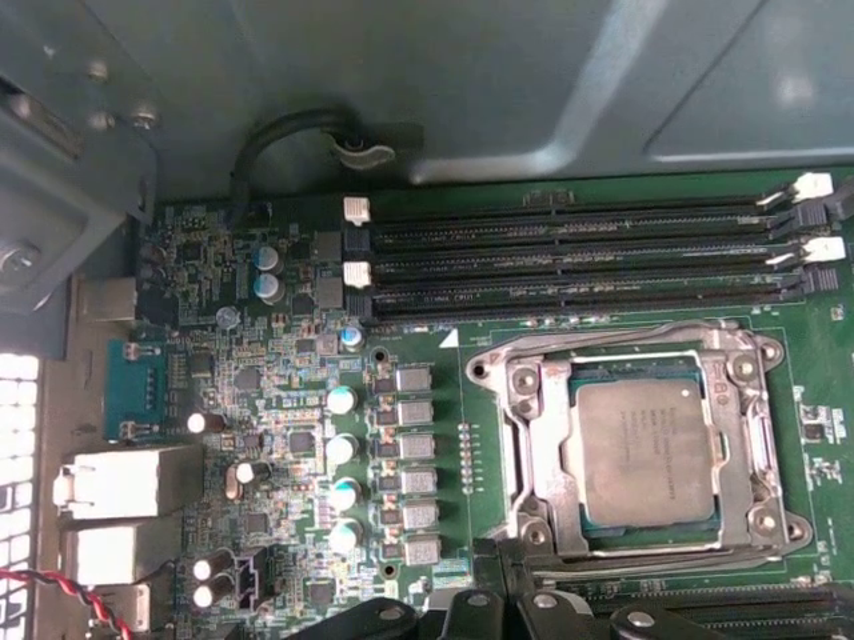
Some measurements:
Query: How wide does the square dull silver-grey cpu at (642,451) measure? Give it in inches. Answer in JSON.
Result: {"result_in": 1.5}
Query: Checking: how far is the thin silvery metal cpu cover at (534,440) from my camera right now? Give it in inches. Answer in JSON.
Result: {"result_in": 6.3}
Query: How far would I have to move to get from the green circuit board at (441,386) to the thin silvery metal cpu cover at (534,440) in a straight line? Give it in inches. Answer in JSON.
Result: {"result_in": 1.3}
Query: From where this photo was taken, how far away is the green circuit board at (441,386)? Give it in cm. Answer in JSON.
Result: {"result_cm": 17.0}
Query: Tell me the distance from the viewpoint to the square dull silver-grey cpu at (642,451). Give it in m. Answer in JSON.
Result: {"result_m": 0.158}
